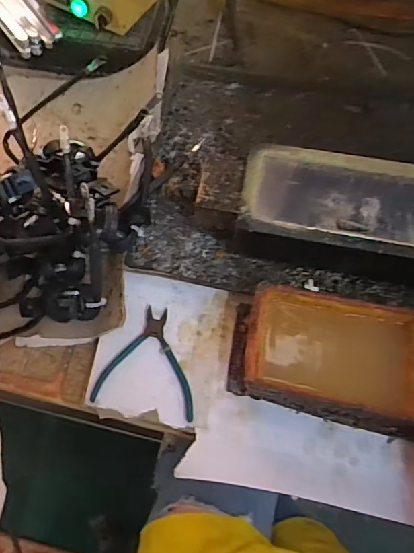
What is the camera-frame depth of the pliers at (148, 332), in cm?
62.3
